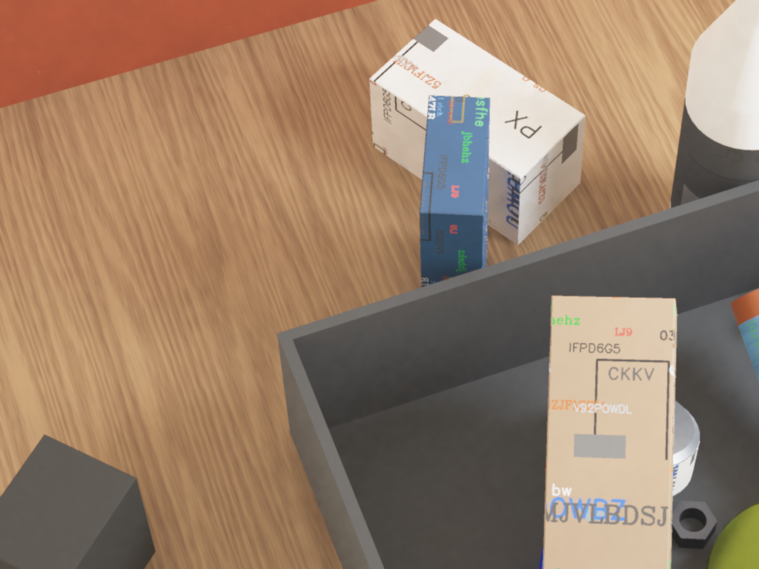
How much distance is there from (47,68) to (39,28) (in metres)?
0.043

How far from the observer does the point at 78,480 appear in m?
1.259

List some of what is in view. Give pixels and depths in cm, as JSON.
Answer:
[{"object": "box", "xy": [519, 124], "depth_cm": 142.0}]

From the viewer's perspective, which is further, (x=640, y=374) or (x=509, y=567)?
(x=509, y=567)

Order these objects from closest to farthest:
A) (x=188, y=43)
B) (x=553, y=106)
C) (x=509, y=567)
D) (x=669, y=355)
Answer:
1. (x=669, y=355)
2. (x=509, y=567)
3. (x=553, y=106)
4. (x=188, y=43)

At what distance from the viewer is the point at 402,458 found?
1.368 metres

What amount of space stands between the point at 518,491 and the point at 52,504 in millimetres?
295

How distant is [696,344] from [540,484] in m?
0.146

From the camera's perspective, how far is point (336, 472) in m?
1.231

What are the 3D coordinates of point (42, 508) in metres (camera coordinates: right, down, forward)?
(-0.195, 0.130, 1.250)

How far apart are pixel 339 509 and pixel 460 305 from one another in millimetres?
154

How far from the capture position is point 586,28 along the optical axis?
1563mm

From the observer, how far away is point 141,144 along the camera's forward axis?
4.976ft

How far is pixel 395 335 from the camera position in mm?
1319

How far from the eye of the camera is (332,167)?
1501mm

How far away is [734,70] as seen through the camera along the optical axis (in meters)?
1.271

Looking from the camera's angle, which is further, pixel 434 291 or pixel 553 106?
pixel 553 106

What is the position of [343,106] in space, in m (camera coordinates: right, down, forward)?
(-0.026, -0.126, 1.530)
